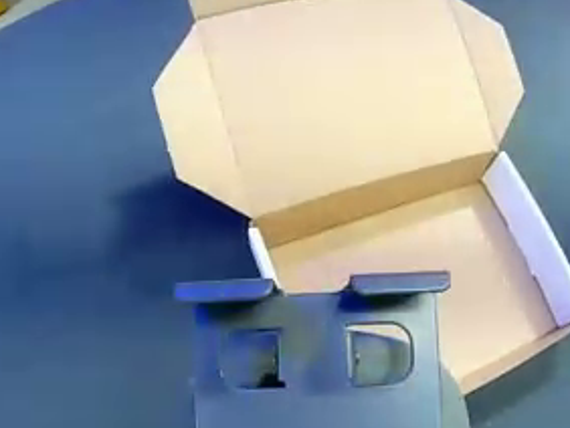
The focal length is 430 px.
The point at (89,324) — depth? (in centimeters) Roughly 27.4 cm.
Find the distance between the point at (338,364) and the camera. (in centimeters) Roughly 8.3 cm.
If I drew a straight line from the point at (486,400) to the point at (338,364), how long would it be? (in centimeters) Roughly 22.4 cm.
